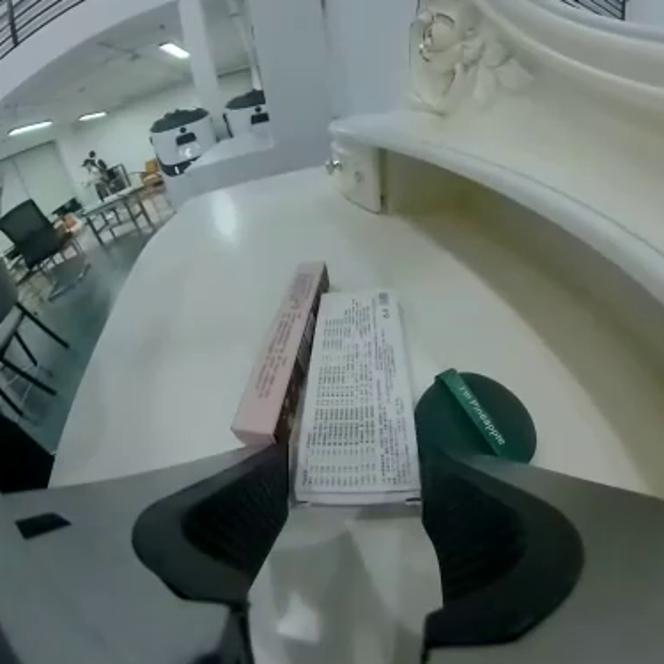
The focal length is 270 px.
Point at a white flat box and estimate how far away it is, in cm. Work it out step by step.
Position in the image: (358, 393)
Opposite edges: (302, 400), (413, 395)
Span in pixels = √((413 - 302)² + (400 - 395)²) = 111 px
True span ≈ 5.2 cm
Distance from the camera = focal length × true span / span in pixels = 270 × 5.2 / 111 = 12.6 cm
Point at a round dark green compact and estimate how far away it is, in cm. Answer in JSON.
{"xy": [475, 418], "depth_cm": 10.6}
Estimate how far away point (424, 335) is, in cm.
16.1
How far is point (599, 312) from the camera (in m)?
0.158
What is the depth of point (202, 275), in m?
0.235
